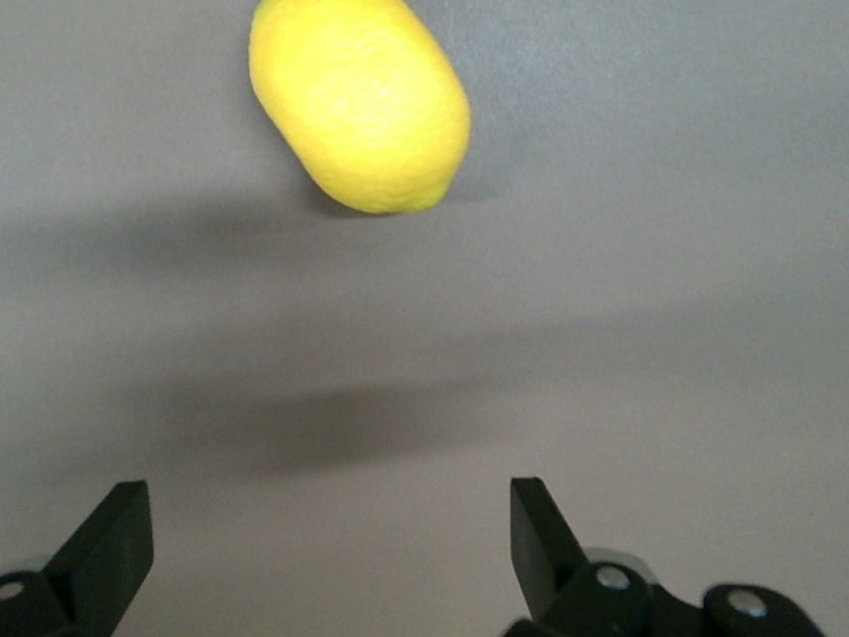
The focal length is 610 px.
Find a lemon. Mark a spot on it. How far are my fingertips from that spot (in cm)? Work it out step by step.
Where the fingertips would meet: at (331, 487), depth ≈ 16.4 cm
Lemon: at (362, 95), depth ≈ 17.6 cm
Ahead = object depth - fingertip depth = 17.6 - 16.4 = 1.2 cm
Right of the fingertips ≈ 0.8 cm
Down from the fingertips ≈ -10.8 cm
Total distance = √(ahead² + right² + down²) = √(1.2² + 0.8² + (-10.8)²) = 10.9 cm
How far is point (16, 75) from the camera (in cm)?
22.9
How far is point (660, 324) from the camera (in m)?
0.250
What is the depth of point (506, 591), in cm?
27.2
